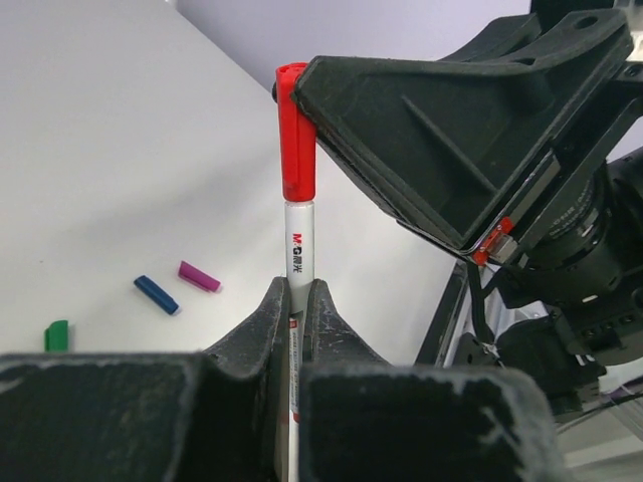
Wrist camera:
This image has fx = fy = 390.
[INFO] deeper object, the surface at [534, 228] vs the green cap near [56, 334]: The green cap near [56, 334].
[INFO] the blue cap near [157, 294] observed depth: 33.3 centimeters.
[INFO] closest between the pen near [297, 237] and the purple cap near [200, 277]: The pen.
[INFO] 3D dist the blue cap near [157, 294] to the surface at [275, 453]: 29.4 centimeters.
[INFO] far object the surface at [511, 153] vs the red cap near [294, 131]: The surface at [511, 153].
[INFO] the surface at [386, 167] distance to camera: 12.5 centimeters.
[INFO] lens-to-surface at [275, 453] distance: 7.0 centimeters.
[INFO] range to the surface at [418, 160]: 13.1 centimeters.
